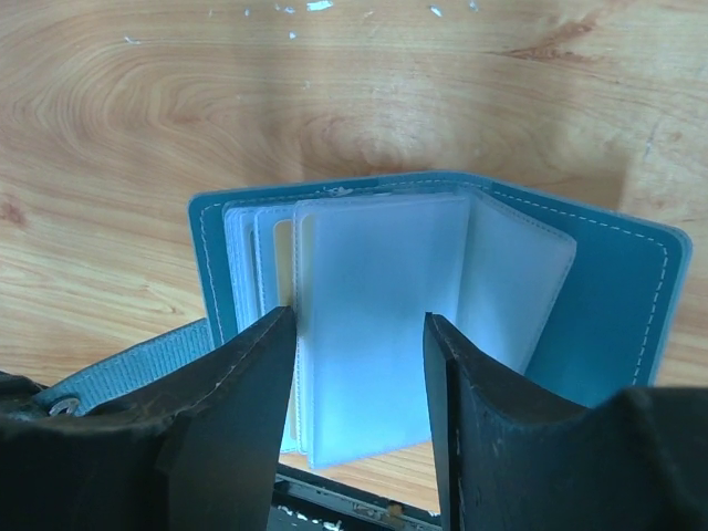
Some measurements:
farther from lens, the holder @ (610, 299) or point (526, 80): point (526, 80)
